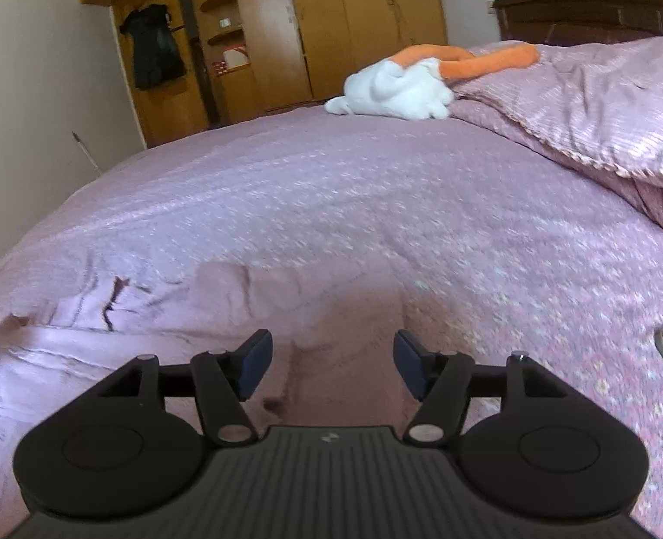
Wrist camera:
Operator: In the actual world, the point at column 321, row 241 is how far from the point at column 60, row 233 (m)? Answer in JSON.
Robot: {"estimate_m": 0.707}
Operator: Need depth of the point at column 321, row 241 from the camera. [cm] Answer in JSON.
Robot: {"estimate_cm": 34.9}
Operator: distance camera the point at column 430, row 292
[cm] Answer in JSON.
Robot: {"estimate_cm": 25.9}
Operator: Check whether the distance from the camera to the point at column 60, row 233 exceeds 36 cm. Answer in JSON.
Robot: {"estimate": true}
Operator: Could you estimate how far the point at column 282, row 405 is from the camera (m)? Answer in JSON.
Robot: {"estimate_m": 0.185}
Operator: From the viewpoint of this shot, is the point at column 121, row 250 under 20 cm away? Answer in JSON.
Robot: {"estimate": false}
